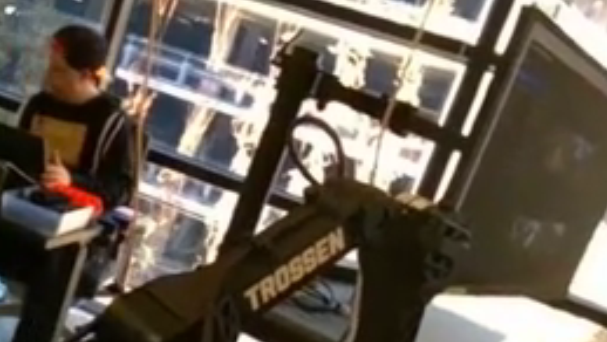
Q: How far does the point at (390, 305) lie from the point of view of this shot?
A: About 0.60 meters
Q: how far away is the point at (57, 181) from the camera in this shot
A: About 2.46 meters
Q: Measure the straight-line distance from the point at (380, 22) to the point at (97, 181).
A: About 1.53 meters
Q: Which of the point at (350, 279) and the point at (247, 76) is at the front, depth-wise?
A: The point at (350, 279)
